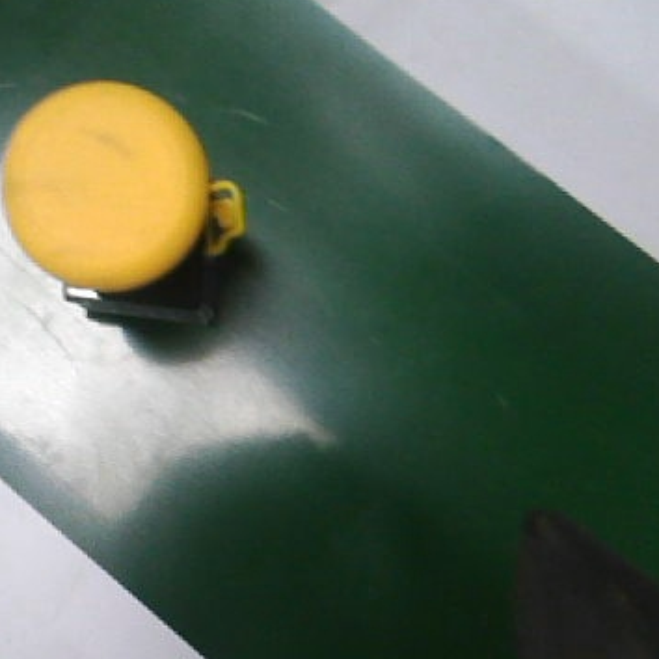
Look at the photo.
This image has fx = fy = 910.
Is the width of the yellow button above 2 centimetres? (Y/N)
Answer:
Y.
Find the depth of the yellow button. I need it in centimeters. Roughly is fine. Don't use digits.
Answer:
Seventeen centimetres.
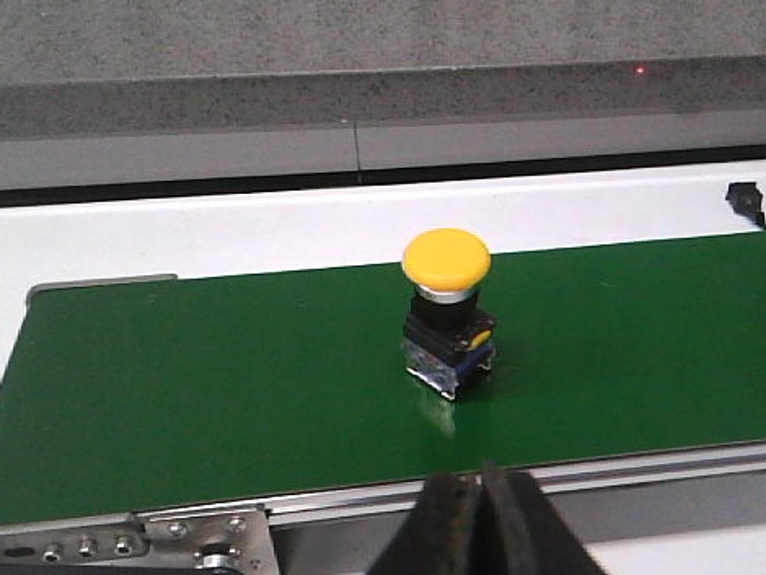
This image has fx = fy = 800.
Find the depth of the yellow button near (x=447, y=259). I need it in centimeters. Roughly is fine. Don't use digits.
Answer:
Thirty-four centimetres.
